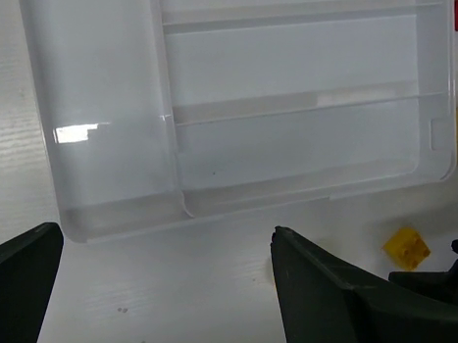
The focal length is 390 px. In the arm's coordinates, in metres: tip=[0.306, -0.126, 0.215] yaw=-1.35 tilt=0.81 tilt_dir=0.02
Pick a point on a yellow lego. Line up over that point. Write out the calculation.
Yellow lego: pixel (405, 247)
Where the gripper would land: (127, 186)
Gap right in the picture ≈ 0.282 m
Gap up in the picture ≈ -0.064 m
Picture right, in the arm's axes = (cos(yaw), sin(yaw)) = (cos(-1.35), sin(-1.35)) = (0.219, -0.976)
Picture up, in the arm's axes = (-sin(yaw), cos(yaw)) = (0.976, 0.219)
Move = gap right * picture right + gap up * picture up = 0.282 * (0.219, -0.976) + (-0.064) * (0.976, 0.219) = (-0.001, -0.289) m
Goal = tip + move = (0.306, -0.126) + (-0.001, -0.289) = (0.305, -0.415) m
Length of the move = sqrt((-0.001)^2 + (-0.289)^2) = 0.289 m
Lined up to begin with (within 0.02 m)? 0.289 >= 0.02, so no
